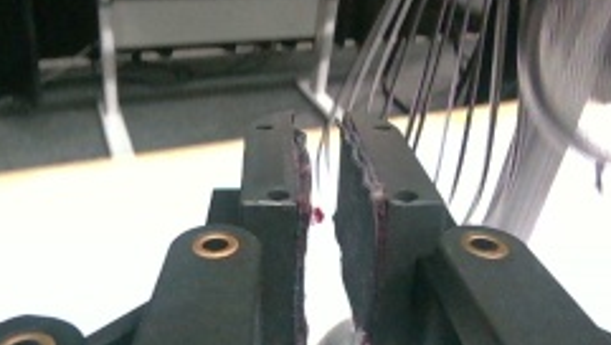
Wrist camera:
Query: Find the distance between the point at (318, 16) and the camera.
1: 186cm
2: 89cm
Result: 1
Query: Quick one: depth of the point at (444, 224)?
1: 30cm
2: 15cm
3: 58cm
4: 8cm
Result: 4
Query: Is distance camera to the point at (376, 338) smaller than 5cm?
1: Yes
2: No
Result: 2
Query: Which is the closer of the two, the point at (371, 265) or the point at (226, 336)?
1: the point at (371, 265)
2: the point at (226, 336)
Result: 2
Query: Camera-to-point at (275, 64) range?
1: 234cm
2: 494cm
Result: 1
